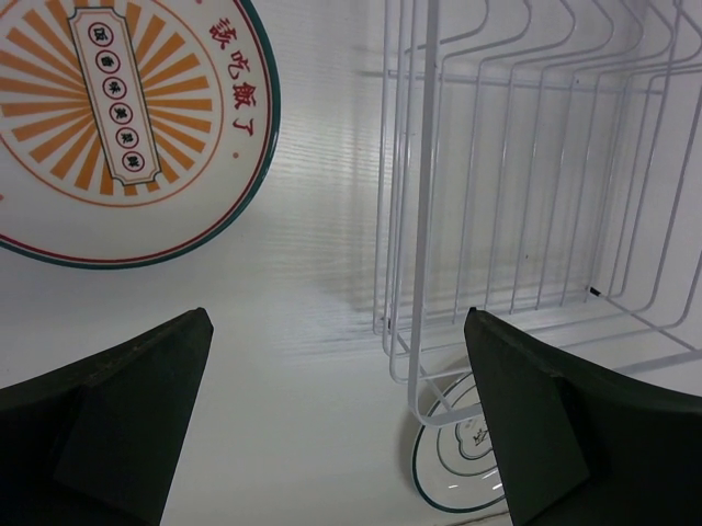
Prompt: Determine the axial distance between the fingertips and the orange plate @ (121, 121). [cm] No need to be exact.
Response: 15

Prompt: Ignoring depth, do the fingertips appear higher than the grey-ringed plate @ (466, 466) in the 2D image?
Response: yes

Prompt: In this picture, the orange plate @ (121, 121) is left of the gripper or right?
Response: left

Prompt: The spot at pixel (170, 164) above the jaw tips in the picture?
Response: yes

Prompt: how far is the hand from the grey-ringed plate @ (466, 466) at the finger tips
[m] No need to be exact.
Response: 0.38

